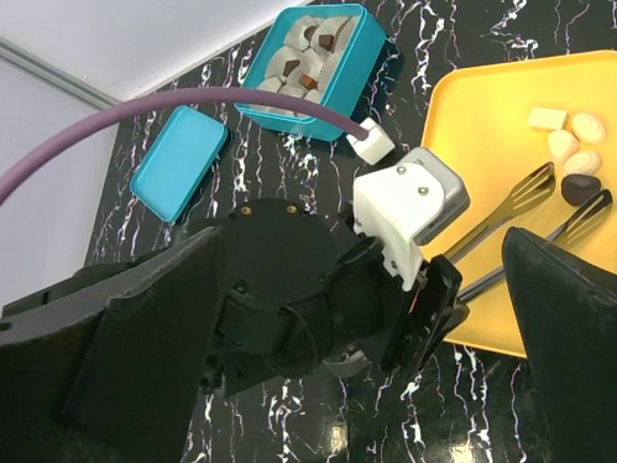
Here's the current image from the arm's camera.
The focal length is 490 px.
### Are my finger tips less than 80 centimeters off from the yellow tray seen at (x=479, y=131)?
Yes

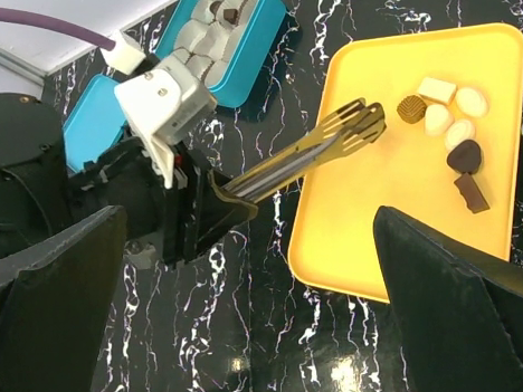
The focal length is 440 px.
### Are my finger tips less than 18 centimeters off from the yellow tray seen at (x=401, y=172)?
No

